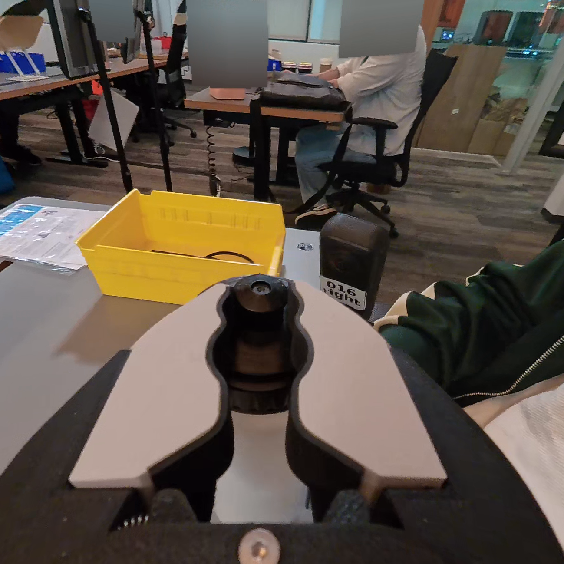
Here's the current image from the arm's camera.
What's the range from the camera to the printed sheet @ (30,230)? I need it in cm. 72.1 cm
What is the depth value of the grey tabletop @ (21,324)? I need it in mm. 494 mm
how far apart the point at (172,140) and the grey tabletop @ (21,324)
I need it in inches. 152.6 in
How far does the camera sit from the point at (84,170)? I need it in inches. 120.4 in
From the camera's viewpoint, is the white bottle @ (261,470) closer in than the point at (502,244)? Yes
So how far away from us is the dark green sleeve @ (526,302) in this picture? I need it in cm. 37.4 cm
